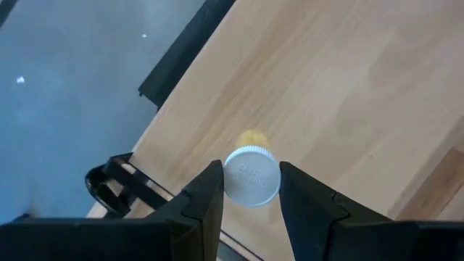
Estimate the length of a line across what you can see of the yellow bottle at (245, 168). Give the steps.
Real size: about 2.4 cm
Endpoints: (223, 168), (279, 168)
Size in pixels = 279 - 223 = 56 px
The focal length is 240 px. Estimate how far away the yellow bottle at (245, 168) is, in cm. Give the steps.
Depth = focal length * real size / size in pixels = 240 * 2.4 / 56 = 10.3 cm
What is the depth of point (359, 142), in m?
0.182
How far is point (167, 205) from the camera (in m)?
0.066
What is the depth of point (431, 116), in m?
0.178
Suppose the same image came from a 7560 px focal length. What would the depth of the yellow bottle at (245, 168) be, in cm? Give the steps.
Depth = focal length * real size / size in pixels = 7560 * 2.4 / 56 = 324.0 cm
